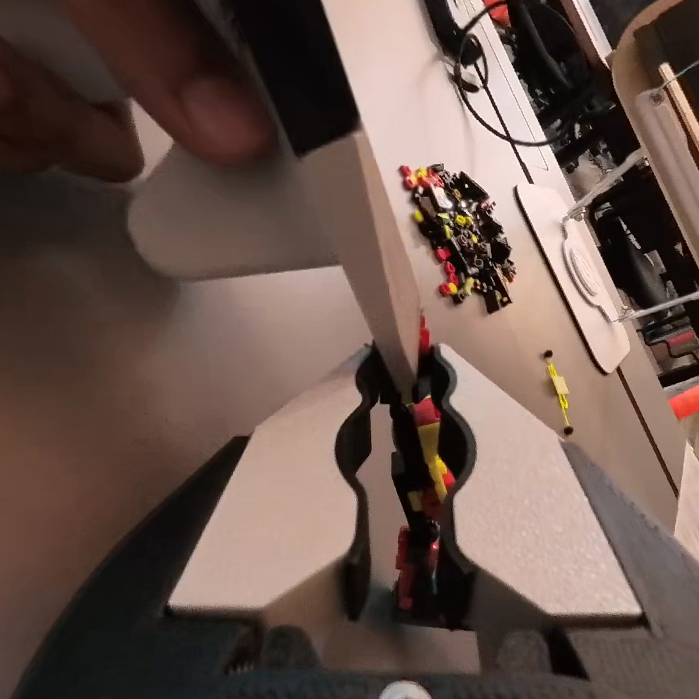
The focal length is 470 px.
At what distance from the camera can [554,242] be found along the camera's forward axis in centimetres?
49.6

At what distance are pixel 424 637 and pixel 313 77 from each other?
0.646 feet

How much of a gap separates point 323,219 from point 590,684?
92mm

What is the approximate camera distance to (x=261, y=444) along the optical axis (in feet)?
0.310

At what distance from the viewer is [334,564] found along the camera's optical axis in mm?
67

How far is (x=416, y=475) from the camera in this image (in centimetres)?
13.8

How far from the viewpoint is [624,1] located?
7.468ft

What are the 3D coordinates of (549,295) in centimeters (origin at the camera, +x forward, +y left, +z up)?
(44.0, -20.2, 5.1)

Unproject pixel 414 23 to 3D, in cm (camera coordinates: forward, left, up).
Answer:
(46.6, -6.9, 30.5)

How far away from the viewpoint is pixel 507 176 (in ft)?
1.605

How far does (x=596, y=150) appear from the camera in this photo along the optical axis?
477.1cm

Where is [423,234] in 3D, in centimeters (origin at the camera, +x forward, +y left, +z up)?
(31.7, -5.4, 7.5)

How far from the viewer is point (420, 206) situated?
12.65 inches

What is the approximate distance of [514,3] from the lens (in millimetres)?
2129

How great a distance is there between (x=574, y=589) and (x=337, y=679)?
35mm
